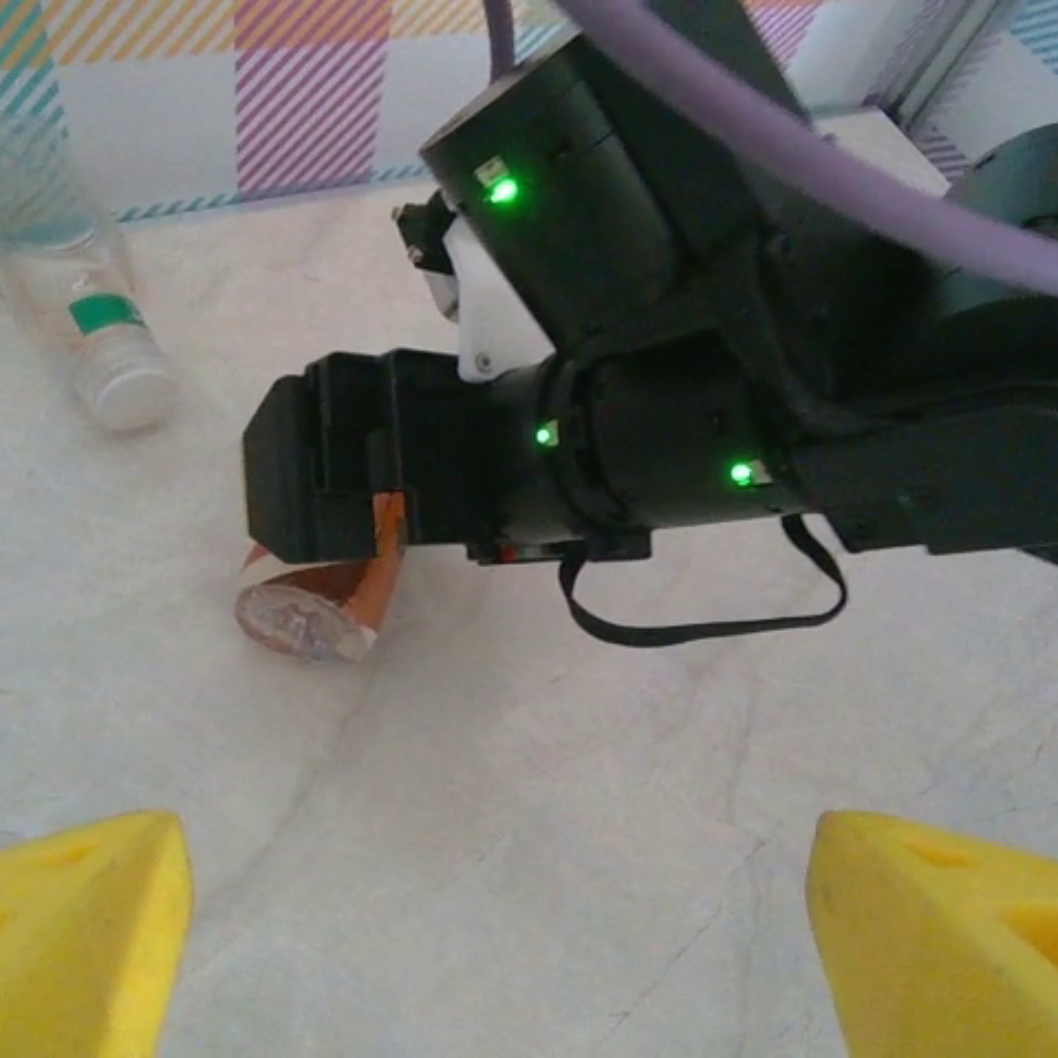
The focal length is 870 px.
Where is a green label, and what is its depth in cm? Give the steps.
Location: (100, 309)
Endpoints: (73, 317), (136, 307)
Size in the image = √((136 − 73)² + (317 − 307)²) = 64 px
Actual size ≈ 2.7 cm
Distance from the camera = focal length × actual size ÷ size in the image = 870 × 2.7 ÷ 64 = 36.7 cm
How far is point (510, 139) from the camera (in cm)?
17.0
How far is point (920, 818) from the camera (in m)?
0.407
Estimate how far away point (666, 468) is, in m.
0.214
